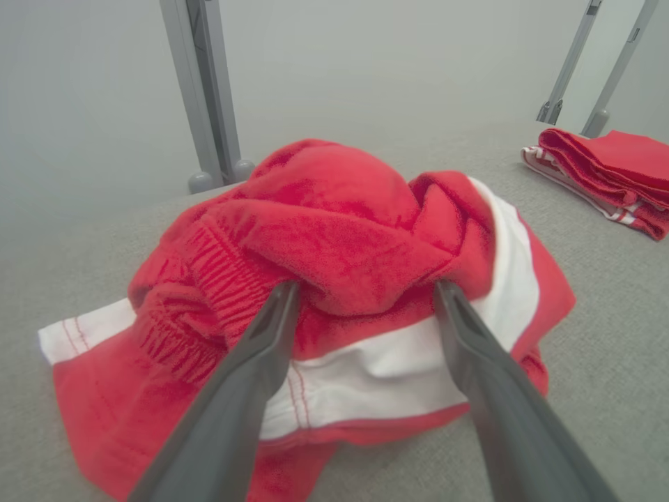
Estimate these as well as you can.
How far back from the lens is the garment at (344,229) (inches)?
3.9in.

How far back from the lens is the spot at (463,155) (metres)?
0.352m.

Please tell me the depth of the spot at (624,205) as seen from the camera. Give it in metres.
0.258m.

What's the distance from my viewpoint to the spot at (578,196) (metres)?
0.295m.

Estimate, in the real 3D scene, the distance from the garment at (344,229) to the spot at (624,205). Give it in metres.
0.287m.

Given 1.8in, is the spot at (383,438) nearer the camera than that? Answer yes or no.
No.

